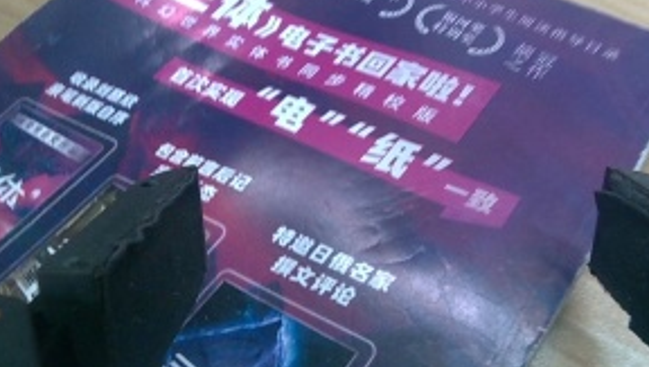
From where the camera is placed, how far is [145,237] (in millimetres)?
65

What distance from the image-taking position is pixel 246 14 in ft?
0.53

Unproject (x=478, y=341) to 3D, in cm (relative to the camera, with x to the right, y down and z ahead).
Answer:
(3.2, 3.3, 10.2)

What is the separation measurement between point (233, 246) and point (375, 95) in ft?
0.19

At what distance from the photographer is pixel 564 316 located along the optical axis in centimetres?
10.9

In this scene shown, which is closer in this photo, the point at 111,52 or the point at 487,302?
the point at 487,302

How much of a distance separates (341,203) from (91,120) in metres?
0.08

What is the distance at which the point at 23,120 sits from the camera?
15.6 centimetres

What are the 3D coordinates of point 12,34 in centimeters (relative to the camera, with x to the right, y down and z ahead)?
(-10.5, -5.0, 16.9)

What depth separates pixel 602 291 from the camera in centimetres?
11.0

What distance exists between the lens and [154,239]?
0.07 m

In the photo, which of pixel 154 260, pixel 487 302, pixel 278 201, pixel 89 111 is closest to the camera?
pixel 154 260

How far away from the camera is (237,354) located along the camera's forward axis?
4.33 inches

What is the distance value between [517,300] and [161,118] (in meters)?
0.11

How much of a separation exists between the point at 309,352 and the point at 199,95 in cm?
8.4

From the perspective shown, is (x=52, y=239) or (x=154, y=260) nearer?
(x=154, y=260)

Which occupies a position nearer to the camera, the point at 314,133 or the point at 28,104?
the point at 314,133

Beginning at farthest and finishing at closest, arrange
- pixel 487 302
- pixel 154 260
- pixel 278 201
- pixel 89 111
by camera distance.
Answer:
pixel 89 111, pixel 278 201, pixel 487 302, pixel 154 260

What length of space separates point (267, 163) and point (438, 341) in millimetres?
63

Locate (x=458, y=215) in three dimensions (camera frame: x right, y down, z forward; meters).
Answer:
(0.032, 0.008, 0.117)

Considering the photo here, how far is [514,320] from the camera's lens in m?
0.10

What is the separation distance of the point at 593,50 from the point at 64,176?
6.12 inches

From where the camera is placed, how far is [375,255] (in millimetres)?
116
